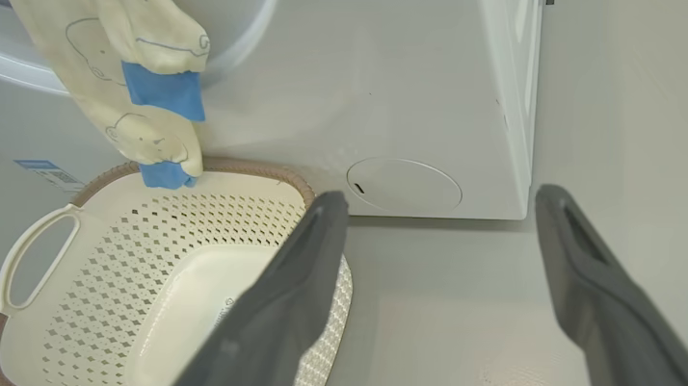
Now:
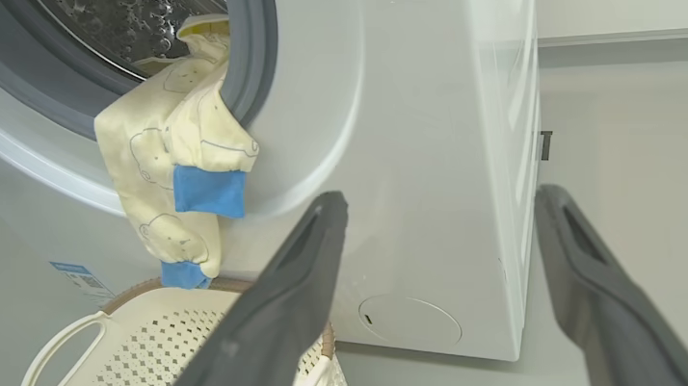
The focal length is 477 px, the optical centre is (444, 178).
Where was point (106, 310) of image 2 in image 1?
[76, 202]
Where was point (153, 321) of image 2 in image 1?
[133, 211]
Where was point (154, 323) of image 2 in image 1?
[134, 213]
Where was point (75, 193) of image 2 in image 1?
[3, 75]
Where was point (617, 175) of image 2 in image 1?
[633, 15]
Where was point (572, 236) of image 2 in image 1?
on the gripper
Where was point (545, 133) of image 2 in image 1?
out of view
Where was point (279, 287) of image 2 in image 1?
on the gripper
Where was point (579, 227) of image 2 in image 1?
on the gripper
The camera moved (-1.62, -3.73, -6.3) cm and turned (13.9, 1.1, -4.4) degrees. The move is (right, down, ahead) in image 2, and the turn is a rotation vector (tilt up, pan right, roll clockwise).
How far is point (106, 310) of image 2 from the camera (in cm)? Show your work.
Match in image 1: (76, 202)
Lens distortion: small
Corrected for the turn = (76, 202) rotated by (-13.9, -1.1, 4.4) degrees = (42, 292)
Parallax in x = 42 − 106 = -64 px
Pixels from centre = 42 − 444 = -402 px
Depth = (focal length × move right − pixels from centre × move ahead) ÷ parallax = (477 × (-1.62) − (-402) × (-6.3)) ÷ (-64) = (-772.74 − 2532.6) ÷ (-64) = -3305.34 ÷ (-64) = 51.6 cm
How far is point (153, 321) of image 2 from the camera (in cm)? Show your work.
Match in image 1: (133, 211)
Lens distortion: small
Corrected for the turn = (133, 211) rotated by (-13.9, -1.1, 4.4) degrees = (100, 306)
Parallax in x = 100 − 153 = -53 px
Pixels from centre = 100 − 444 = -344 px
Depth = (focal length × move right − pixels from centre × move ahead) ÷ parallax = (477 × (-1.62) − (-344) × (-6.3)) ÷ (-53) = (-772.74 − 2167.2) ÷ (-53) = -2939.94 ÷ (-53) = 55.5 cm
